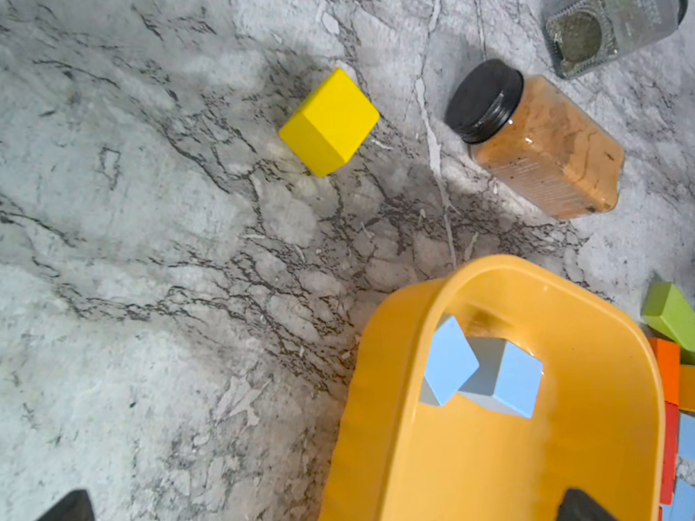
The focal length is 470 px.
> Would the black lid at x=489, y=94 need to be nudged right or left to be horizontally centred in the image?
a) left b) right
a
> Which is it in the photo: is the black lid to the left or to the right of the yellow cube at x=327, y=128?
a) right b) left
a
